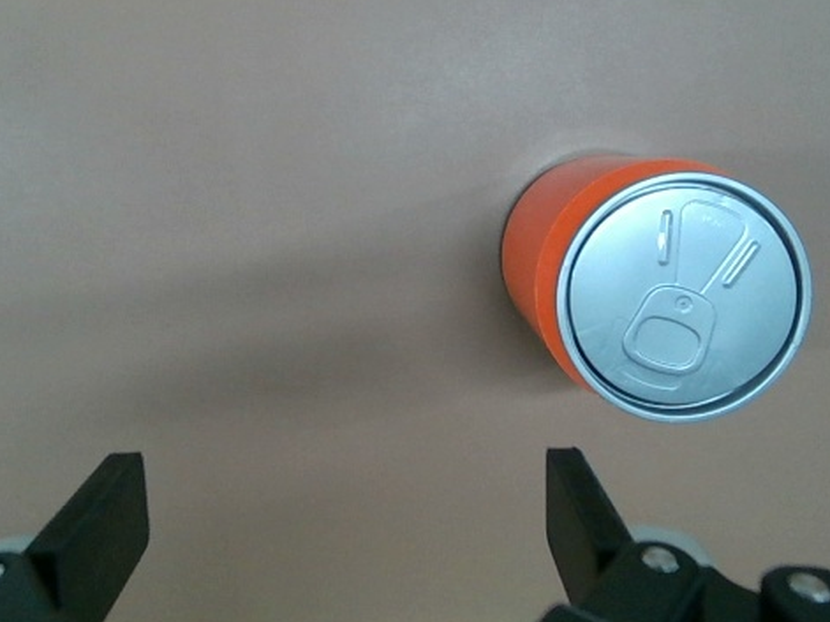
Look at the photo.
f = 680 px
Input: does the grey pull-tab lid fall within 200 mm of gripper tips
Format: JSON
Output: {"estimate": false}
